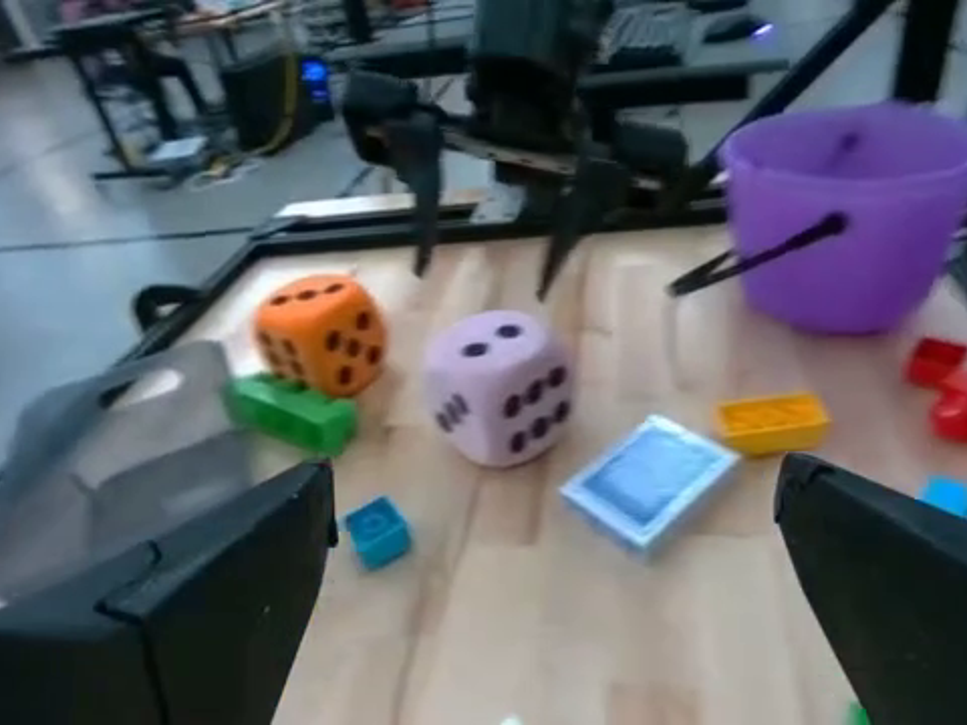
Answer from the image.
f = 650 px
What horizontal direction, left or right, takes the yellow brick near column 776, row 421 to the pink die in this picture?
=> left
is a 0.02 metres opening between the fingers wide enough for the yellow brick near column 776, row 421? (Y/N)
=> N
